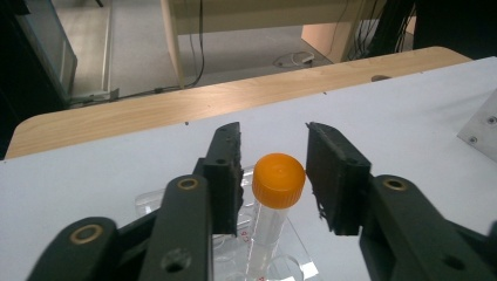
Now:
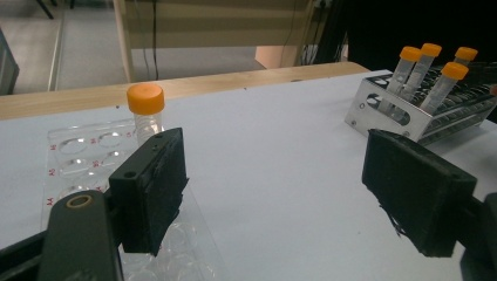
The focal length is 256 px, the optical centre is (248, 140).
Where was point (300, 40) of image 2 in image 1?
[355, 15]
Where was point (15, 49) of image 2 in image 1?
[73, 40]
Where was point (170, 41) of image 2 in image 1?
[216, 25]
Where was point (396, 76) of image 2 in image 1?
out of view
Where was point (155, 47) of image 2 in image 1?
[201, 32]
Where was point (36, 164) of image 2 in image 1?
[113, 203]
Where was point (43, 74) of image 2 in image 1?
[98, 63]
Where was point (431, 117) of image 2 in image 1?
out of view
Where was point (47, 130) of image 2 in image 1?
[119, 156]
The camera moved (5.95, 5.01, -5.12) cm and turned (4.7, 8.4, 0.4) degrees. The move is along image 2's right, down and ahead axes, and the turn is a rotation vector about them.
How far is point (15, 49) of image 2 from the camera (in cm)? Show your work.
Match in image 1: (73, 40)
Lens distortion: small
Without the rotation = (73, 40) rotated by (-4.7, -8.4, -0.4) degrees = (17, 54)
Parallax in y = 54 - 49 = 5 px, too small to triangulate
Depth: about 192.4 cm
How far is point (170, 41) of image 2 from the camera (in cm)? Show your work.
Match in image 1: (216, 25)
Lens distortion: small
Without the rotation = (216, 25) rotated by (-4.7, -8.4, -0.4) degrees = (178, 47)
Parallax in x = 178 - 170 = 8 px, too small to triangulate
Depth: about 144.2 cm
